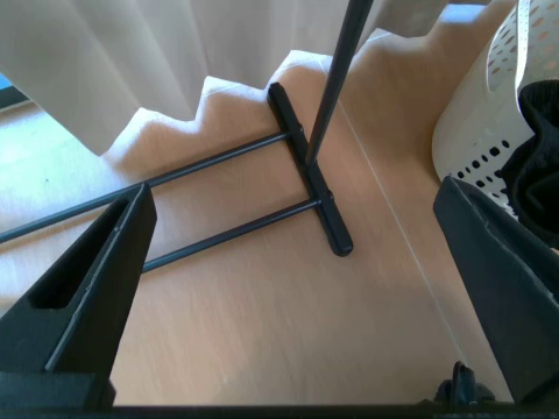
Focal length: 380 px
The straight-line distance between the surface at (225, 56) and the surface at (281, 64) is 0.194 metres.
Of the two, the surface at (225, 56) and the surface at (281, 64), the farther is the surface at (281, 64).
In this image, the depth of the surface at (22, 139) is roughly 0.832 metres.
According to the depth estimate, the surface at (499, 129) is 0.569 metres from the camera.
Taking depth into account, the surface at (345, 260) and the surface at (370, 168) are 0.220 metres apart.
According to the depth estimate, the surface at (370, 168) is 0.866 metres from the camera.
